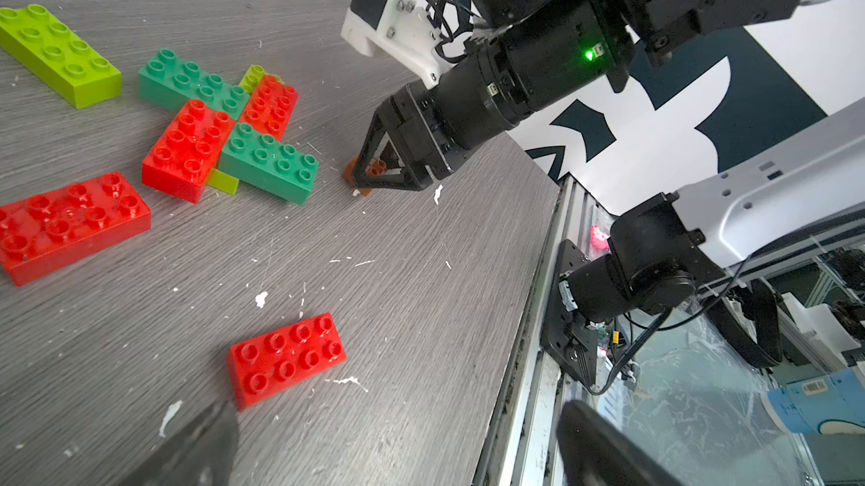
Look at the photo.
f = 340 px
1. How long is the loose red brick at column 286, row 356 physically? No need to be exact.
I make the loose red brick at column 286, row 356 about 6 centimetres.
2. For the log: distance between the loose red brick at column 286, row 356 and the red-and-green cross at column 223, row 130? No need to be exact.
Straight line: 15 centimetres.
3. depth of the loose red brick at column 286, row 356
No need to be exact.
Depth: 20 centimetres.
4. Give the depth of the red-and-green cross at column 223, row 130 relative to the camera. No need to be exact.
Looks like 24 centimetres.
